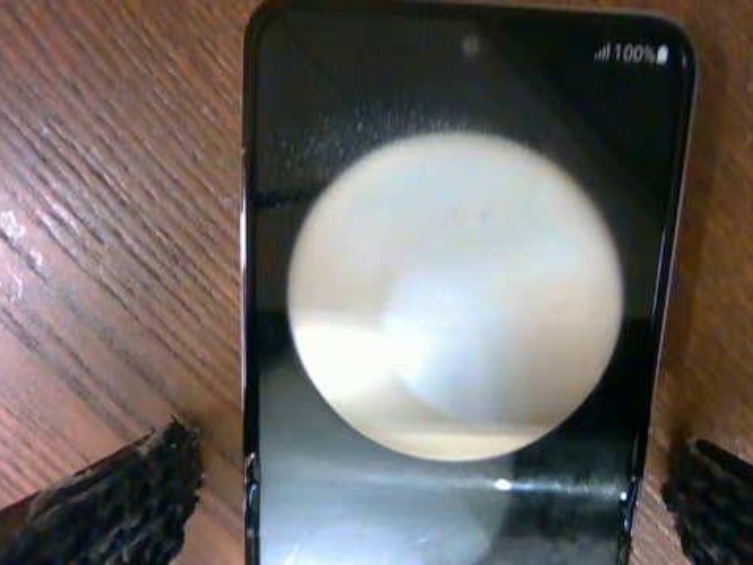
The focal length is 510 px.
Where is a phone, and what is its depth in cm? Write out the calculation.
Location: (479, 118)
Edges: (244, 281), (668, 287)
Span in pixels = sqrt((668 - 244)**2 + (287 - 281)**2) = 424 px
Real span ~ 7.1 cm
Depth = focal length * real span / span in pixels = 510 * 7.1 / 424 = 8.5 cm
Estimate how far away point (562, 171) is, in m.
0.081
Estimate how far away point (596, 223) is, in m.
0.082
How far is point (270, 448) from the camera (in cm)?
9.1
